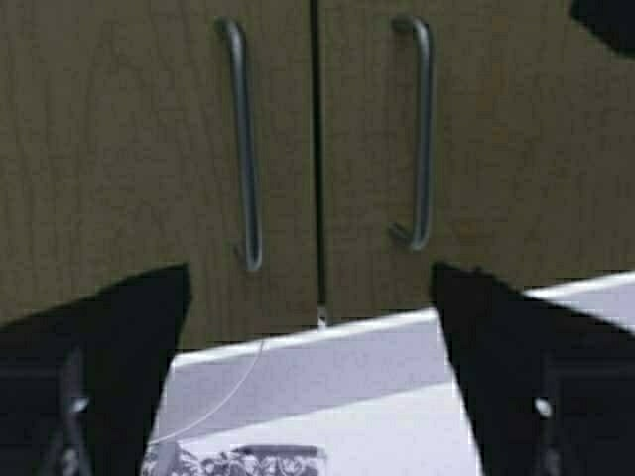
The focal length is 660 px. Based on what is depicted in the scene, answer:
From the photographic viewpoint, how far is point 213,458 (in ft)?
2.036

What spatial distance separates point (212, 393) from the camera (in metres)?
0.694

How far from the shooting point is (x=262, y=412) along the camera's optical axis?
71.9 centimetres

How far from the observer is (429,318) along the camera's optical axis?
2.431ft

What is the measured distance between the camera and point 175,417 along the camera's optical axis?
68.9 centimetres

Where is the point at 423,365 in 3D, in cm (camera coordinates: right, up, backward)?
(12.3, -12.7, -75.4)

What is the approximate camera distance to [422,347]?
748 mm

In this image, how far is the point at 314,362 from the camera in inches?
28.38

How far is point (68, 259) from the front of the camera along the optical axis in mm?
306

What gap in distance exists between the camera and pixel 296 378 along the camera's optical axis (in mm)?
721
